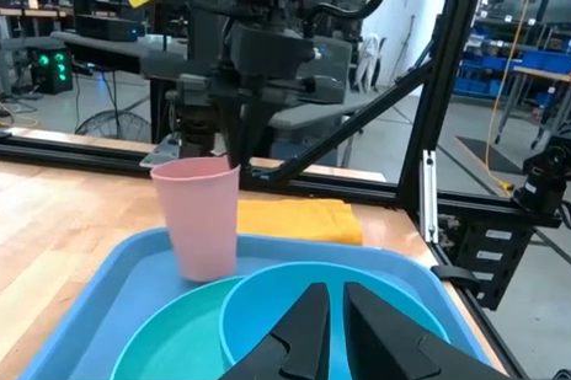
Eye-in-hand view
- If the image were mirrored left to right before planning, on which side, left or right, would the pink cup at (197, 183) appear?
= right
- If the image were rotated by four quarter turns, would the pink cup at (197, 183) sit on the left or right?
= left
